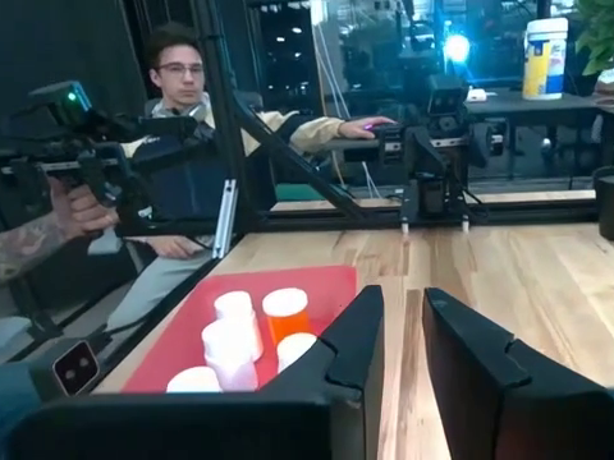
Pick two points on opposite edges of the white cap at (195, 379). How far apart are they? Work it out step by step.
Real size ≈ 3.2 cm
Opposite edges: (173, 379), (216, 379)
Size in pixels = 216 - 173 = 43 px
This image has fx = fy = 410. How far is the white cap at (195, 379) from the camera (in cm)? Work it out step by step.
Distance = focal length * real size / size in pixels = 410 * 3.2 / 43 = 30.5 cm
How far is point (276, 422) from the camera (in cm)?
3.5
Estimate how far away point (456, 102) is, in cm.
56.6
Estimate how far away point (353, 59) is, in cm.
321.2
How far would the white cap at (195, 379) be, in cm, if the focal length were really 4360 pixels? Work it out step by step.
Distance = focal length * real size / size in pixels = 4360 * 3.2 / 43 = 324.5 cm
